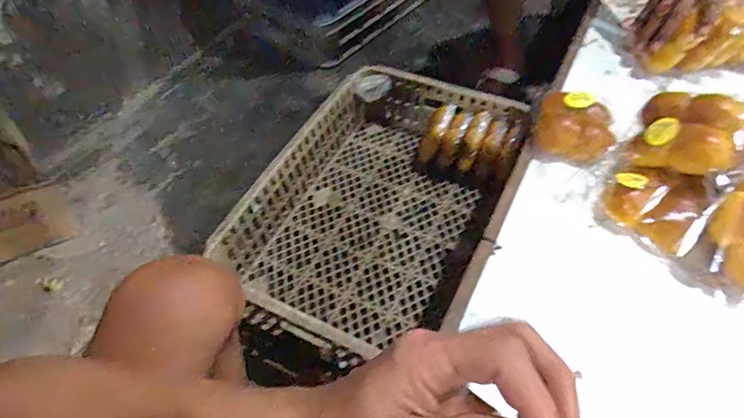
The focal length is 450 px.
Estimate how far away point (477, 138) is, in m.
0.875
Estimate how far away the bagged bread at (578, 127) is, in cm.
59.9
